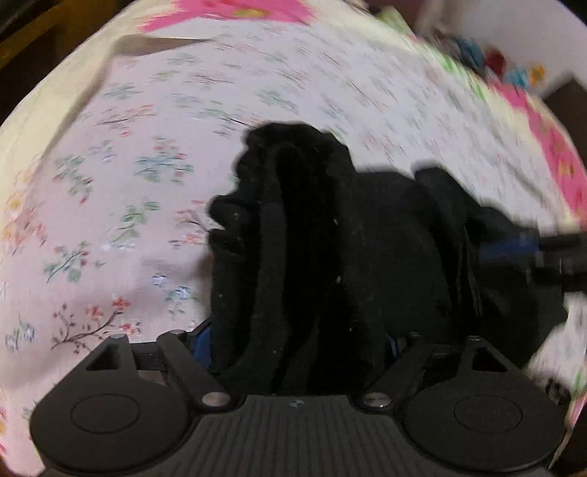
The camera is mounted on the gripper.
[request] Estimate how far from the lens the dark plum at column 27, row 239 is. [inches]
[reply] I can't see the dark plum here.
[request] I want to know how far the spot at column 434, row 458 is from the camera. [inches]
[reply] about 1.4 inches
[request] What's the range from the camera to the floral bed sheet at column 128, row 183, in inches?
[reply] about 6.8 inches
